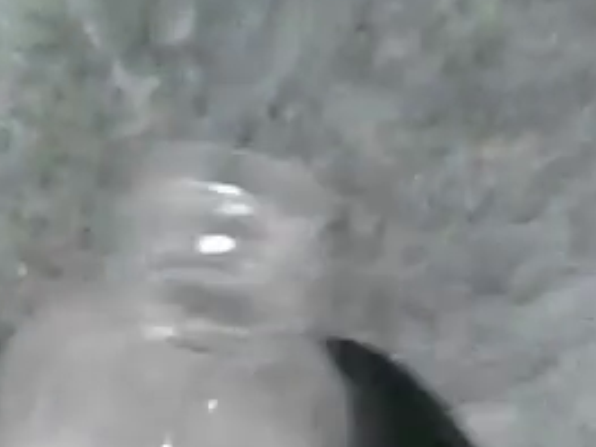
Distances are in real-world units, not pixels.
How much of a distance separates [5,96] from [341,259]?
0.147ft

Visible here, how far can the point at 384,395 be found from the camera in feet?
0.395

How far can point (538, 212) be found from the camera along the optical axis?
0.422 feet

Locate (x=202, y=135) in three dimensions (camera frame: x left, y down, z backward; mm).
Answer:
(11, -10, -119)

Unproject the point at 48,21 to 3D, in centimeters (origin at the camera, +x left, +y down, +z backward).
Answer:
(2.8, -2.3, -11.2)

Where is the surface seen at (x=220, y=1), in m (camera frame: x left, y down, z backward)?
(0.009, -0.025, -0.113)

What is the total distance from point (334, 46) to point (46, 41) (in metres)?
0.033

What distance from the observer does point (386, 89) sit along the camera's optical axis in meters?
0.120

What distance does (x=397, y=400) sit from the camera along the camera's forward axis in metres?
0.120

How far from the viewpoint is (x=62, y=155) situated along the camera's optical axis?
0.118 metres

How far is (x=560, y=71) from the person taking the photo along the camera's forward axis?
122mm

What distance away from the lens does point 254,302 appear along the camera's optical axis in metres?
0.121

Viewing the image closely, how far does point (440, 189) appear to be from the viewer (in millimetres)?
126

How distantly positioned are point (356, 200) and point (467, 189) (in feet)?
0.044

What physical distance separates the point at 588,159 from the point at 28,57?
0.067 metres

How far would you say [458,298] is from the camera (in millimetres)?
132
